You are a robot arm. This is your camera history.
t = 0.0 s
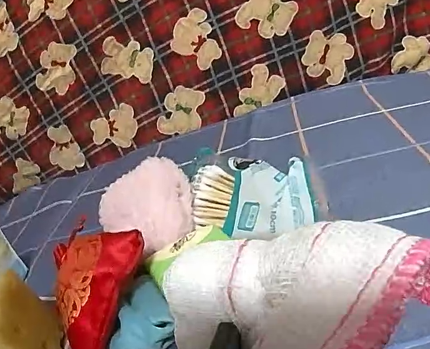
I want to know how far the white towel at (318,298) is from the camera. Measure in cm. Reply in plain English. Measured from the camera, the white towel at (318,298) is 8.5 centimetres away.
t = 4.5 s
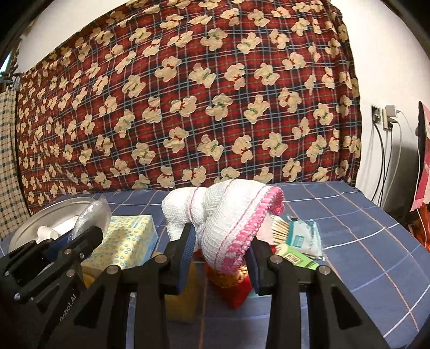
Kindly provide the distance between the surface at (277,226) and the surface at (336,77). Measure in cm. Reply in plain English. In the real scene, the surface at (277,226) and the surface at (336,77) are separated by 52.1 centimetres, point to point.
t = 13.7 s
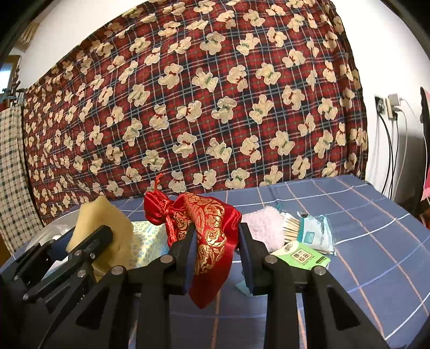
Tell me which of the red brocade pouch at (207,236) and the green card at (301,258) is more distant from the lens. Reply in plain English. Of the two, the red brocade pouch at (207,236) and the green card at (301,258), the farther is the green card.
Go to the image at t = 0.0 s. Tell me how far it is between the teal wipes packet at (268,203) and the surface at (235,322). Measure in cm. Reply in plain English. The segment joining the teal wipes packet at (268,203) and the surface at (235,322) has a length of 11.5 centimetres.
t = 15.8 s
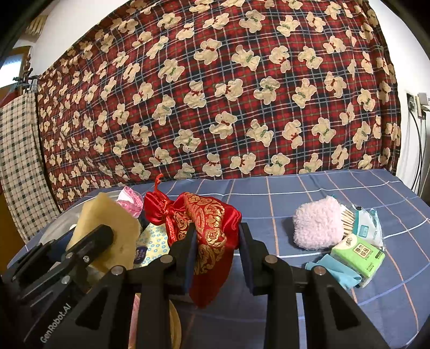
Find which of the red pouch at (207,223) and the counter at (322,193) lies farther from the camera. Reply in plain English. Between the red pouch at (207,223) and the counter at (322,193), the object deeper in the scene is the counter.
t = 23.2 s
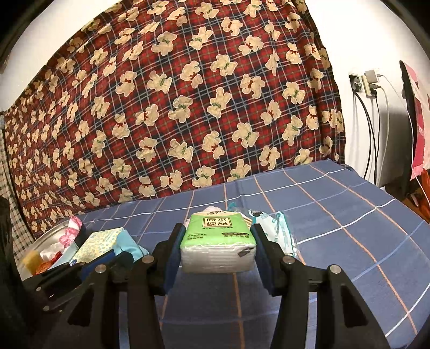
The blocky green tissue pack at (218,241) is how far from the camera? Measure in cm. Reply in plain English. Relative to the camera, the blocky green tissue pack at (218,241) sits at a depth of 9.7 centimetres.
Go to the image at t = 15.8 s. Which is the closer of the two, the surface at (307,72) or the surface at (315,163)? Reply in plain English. Depth-wise, of the surface at (307,72) and the surface at (315,163), the nearer is the surface at (307,72).
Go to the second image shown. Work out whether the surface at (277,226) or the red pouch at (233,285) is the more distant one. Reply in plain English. Looking at the surface at (277,226) and the red pouch at (233,285), the one further back is the surface at (277,226).
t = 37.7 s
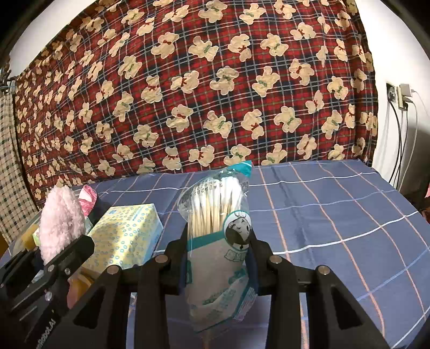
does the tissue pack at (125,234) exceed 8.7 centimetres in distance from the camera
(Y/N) Y.
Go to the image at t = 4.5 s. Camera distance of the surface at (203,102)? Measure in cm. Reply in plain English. The camera is separated from the surface at (203,102) by 39.6 centimetres.
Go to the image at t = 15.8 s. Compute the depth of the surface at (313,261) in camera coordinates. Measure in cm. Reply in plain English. The depth at the surface at (313,261) is 16.9 centimetres.
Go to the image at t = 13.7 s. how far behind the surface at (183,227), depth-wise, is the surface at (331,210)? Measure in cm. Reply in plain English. Along the viewing axis, the surface at (331,210) lies beyond the surface at (183,227) by 15.7 centimetres.
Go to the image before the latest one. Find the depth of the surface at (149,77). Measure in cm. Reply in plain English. Measured from the camera, the surface at (149,77) is 34.7 centimetres away.
